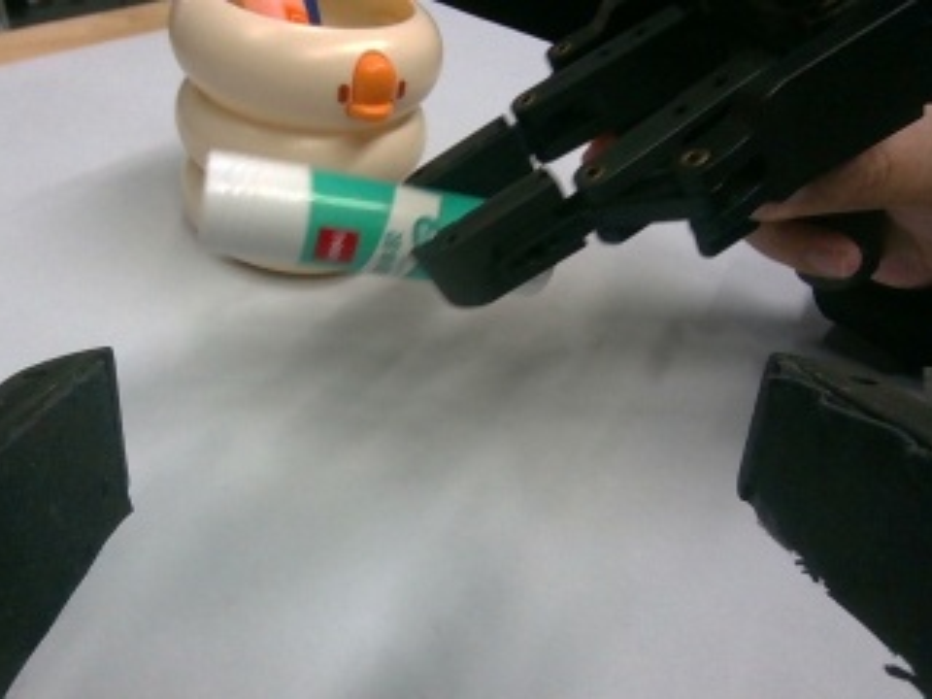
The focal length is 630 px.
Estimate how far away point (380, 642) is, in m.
0.165
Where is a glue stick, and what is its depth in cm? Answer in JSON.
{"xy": [292, 214], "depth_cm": 15.4}
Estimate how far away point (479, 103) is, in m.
0.440
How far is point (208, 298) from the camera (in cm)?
25.3
